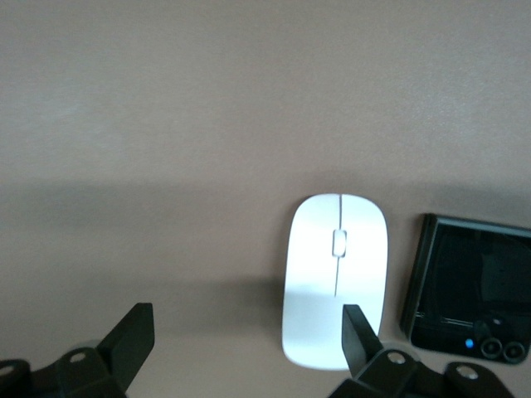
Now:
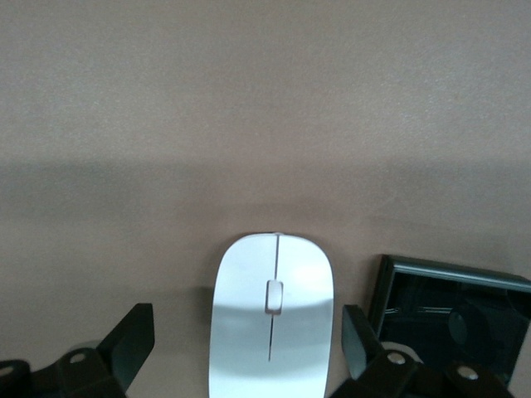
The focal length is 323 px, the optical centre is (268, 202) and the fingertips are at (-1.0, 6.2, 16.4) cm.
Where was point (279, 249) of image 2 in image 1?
[342, 204]
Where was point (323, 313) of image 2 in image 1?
[380, 258]
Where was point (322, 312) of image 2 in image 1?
[378, 257]
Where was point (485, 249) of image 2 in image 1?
[513, 208]
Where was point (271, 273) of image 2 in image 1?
[336, 223]
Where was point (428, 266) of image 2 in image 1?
[465, 220]
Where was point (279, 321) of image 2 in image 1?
[343, 265]
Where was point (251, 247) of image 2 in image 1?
[319, 203]
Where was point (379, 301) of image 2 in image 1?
[424, 251]
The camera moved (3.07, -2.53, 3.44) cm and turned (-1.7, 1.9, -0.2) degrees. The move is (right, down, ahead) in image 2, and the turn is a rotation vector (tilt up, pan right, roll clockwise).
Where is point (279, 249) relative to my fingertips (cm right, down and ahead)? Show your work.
In image 1: (342, 204)
Lens distortion: small
Without the rotation = (342, 204) rotated by (1.7, -1.9, 0.2) degrees = (331, 195)
Parallax in y = 195 - 249 = -54 px
Pixels from centre = 195 - 202 = -7 px
Depth = (focal length * move down - pixels from centre * move ahead) / parallax = (323 * (-2.53) - (-7) * 3.44) / (-54) = (-817.19 - (-24.08)) / (-54) = -793.11 / (-54) = 14.7 cm
Right of the camera = (x - centre x) * depth / focal length = (279 - 268) * 14.7 / 323 = 0.5 cm
Down from the camera = (y - centre y) * depth / focal length = (249 - 202) * 14.7 / 323 = 2.1 cm
From the fingertips = (right, down, depth) - fingertips = (0.5, 2.1, 14.7) - (-1.0, 6.2, 16.4) = (1.5, -4.1, -1.7) cm
If I closed now, would that point be between the fingertips? no
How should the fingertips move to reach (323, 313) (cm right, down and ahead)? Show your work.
In image 1: (380, 258)
Lens distortion: small
Without the rotation = (380, 258) rotated by (1.7, -1.9, 0.2) degrees = (367, 248)
Parallax in y = 248 - 313 = -65 px
Pixels from centre = 248 - 202 = 46 px
Depth = (focal length * move down - pixels from centre * move ahead) / parallax = (323 * (-2.53) - 46 * 3.44) / (-65) = (-817.19 - 158.24) / (-65) = -975.43 / (-65) = 15.0 cm
Right of the camera = (x - centre x) * depth / focal length = (323 - 268) * 15.0 / 323 = 2.6 cm
Down from the camera = (y - centre y) * depth / focal length = (313 - 202) * 15.0 / 323 = 5.2 cm
From the fingertips = (right, down, depth) - fingertips = (2.6, 5.2, 15.0) - (-1.0, 6.2, 16.4) = (3.6, -1.0, -1.4) cm
If I closed now, would that point be between the fingertips? maybe
